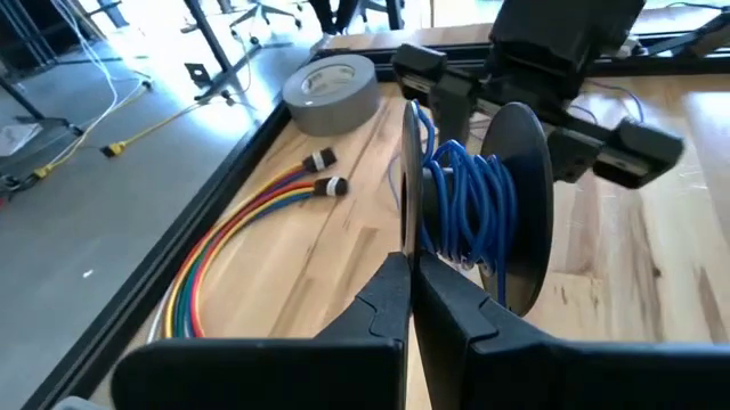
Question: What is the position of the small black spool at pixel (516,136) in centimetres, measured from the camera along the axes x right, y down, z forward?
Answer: [5.0, -2.4, 12.4]

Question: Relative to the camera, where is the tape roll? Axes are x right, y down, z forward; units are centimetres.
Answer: [-5.2, -16.8, 52.4]

